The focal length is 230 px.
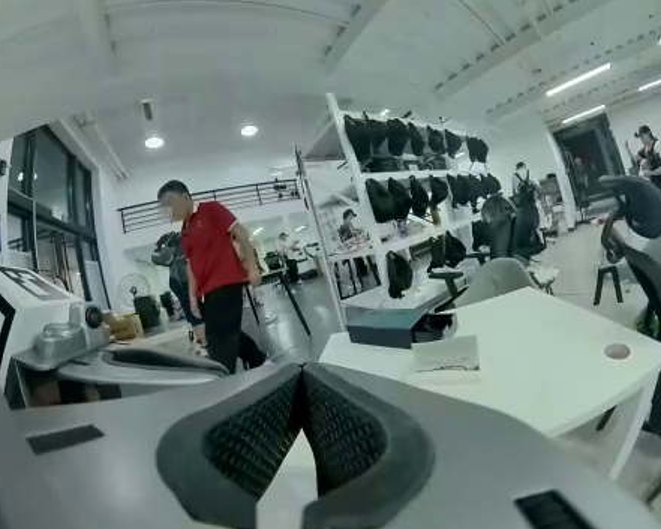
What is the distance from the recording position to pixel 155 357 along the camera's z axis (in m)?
0.145

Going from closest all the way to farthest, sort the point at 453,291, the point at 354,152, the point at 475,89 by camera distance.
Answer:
the point at 354,152, the point at 453,291, the point at 475,89

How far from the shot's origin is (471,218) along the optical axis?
6.039 ft

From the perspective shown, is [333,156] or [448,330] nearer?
[448,330]

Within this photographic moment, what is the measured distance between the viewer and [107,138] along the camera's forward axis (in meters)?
3.337

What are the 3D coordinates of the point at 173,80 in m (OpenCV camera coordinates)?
(-1.228, -1.481, 1.232)

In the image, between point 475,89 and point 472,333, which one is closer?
point 472,333

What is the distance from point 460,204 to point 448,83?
2302mm

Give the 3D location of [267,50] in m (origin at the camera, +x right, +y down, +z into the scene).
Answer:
(-0.490, -1.823, 1.421)

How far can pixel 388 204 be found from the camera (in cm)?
121.2

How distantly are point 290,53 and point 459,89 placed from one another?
2444 millimetres

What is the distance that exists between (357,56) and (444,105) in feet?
6.962

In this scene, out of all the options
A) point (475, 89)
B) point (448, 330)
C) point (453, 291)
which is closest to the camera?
point (448, 330)

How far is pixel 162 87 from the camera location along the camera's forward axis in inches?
48.54

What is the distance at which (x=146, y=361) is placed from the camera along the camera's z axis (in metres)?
0.139

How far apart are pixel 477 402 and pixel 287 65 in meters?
2.559

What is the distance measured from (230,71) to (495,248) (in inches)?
94.08

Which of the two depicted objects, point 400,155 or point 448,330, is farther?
point 400,155

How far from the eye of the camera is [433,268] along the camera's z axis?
1.481 m

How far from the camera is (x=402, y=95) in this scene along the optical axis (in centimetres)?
271.5

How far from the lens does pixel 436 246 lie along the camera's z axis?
1440 mm

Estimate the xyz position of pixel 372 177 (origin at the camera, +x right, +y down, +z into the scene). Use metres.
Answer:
(0.249, -0.500, 1.259)

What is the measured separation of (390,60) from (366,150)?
183.0 cm
